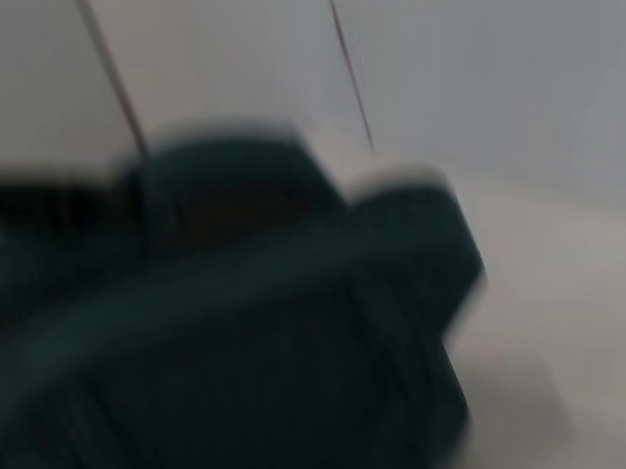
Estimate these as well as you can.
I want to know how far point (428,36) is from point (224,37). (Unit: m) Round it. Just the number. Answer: 0.33
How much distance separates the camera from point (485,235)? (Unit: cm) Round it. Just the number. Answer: 64
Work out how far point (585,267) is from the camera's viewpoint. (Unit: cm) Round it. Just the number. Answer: 57
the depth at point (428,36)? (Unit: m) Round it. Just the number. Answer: 0.60
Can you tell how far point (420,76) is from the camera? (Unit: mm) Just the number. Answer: 635
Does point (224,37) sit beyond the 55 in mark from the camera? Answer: no
